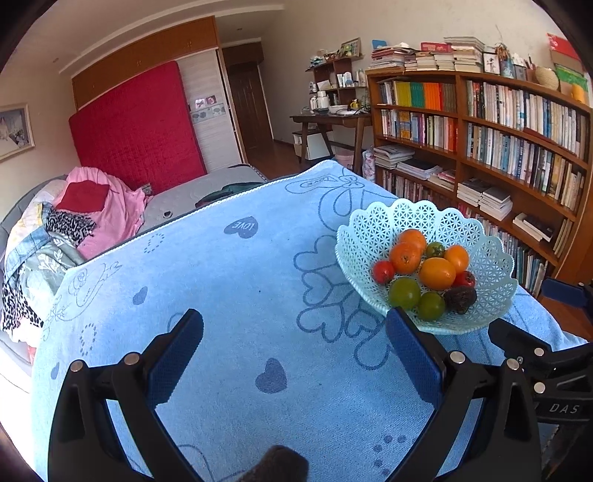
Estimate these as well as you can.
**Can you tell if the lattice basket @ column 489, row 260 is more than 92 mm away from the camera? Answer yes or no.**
yes

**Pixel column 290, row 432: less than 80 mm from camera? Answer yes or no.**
no

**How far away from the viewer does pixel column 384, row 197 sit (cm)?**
approx. 41.4 cm

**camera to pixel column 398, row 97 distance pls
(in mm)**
approx. 1307 mm

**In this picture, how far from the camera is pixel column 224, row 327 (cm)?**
approx. 24.7 cm

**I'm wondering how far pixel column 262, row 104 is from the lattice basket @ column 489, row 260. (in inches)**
approx. 228.6 in

